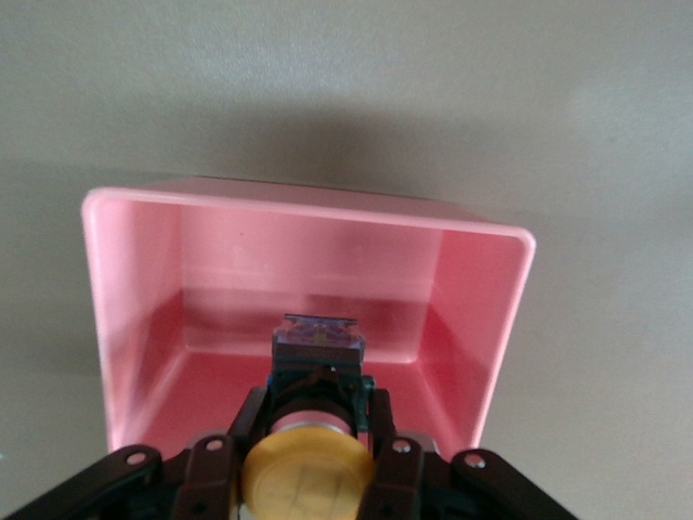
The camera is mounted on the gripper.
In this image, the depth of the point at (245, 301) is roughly 8 inches.
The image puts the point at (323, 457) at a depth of 4 inches.
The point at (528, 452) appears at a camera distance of 11 inches.
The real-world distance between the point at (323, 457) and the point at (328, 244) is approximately 5 inches.
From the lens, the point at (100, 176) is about 7 inches away.
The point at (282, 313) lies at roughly 9 inches from the camera.
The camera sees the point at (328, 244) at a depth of 8 inches.
